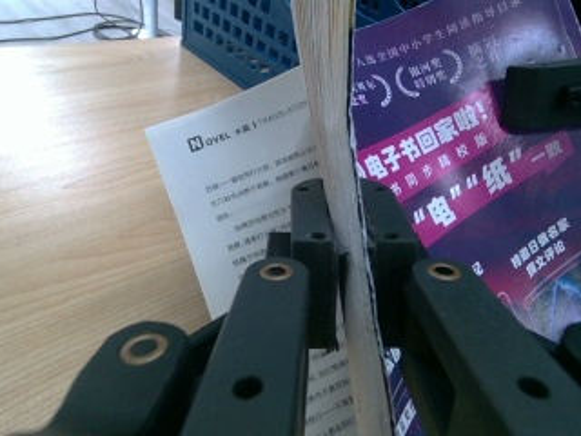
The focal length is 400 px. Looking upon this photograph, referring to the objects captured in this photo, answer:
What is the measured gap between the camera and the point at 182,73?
39.5 cm

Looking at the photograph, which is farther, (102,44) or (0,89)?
(102,44)

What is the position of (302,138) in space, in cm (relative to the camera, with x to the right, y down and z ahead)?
(0.5, -2.9, 14.3)

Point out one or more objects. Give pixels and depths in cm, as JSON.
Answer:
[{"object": "white printed sheet", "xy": [236, 191], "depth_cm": 14.4}]

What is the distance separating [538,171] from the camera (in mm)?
153

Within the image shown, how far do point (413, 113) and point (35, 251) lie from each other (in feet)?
0.642

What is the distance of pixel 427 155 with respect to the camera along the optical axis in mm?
148

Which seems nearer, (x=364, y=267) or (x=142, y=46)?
(x=364, y=267)

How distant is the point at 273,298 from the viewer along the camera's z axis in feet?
0.222

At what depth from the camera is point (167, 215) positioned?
24.6 cm

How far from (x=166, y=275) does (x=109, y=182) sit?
0.281ft

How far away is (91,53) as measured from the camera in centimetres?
38.6

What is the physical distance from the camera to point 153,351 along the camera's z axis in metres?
0.061

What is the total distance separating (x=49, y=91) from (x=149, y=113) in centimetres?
7.8

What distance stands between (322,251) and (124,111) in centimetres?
29.3

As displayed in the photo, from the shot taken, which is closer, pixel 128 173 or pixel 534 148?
pixel 534 148

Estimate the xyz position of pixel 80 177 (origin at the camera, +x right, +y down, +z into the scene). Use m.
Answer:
(-0.132, -0.026, 0.256)

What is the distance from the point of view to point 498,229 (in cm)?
14.9
